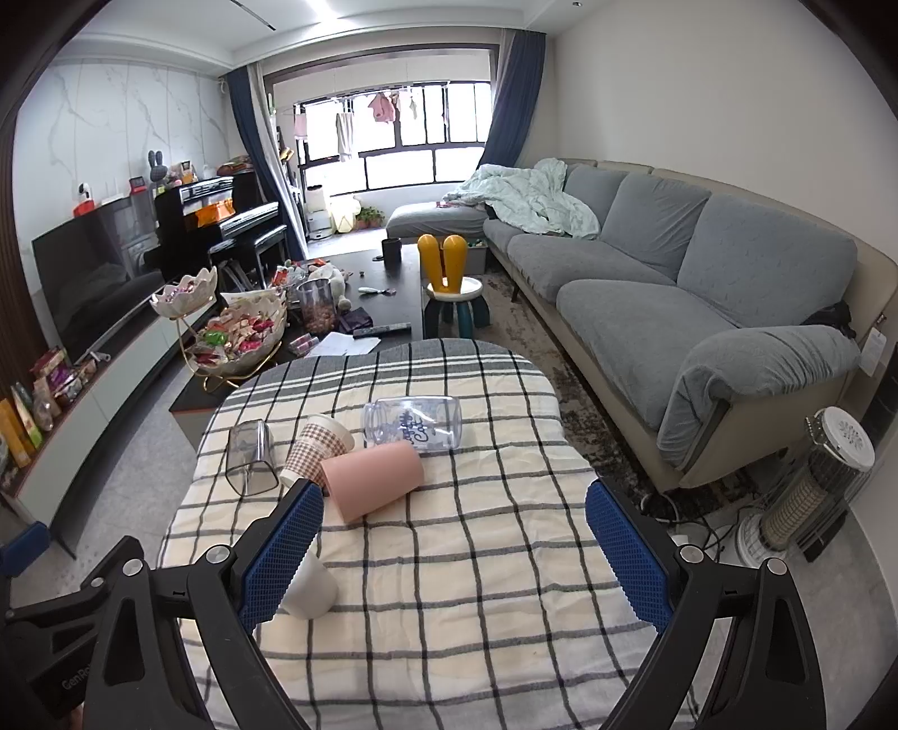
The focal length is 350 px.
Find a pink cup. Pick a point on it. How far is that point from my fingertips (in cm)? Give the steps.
Where the fingertips would meet: pixel (456, 482), depth ≈ 12.9 cm
Pink cup: pixel (366, 480), depth ≈ 34.5 cm
Ahead = object depth - fingertip depth = 34.5 - 12.9 = 21.6 cm
Right of the fingertips ≈ -9.3 cm
Down from the fingertips ≈ 6.1 cm
Distance = √(ahead² + right² + down²) = √(21.6² + (-9.3)² + 6.1²) = 24.3 cm
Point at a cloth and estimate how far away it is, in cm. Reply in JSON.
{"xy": [528, 199], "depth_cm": 207.5}
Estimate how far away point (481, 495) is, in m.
0.390
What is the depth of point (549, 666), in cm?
22.5
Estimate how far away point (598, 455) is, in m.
1.043
